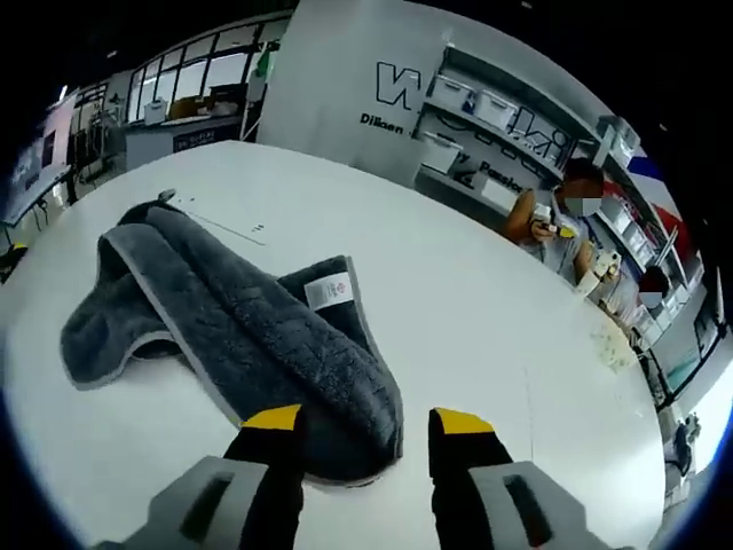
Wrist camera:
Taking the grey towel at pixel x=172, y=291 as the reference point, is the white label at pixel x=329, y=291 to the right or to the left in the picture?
right
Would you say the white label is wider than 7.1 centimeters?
no
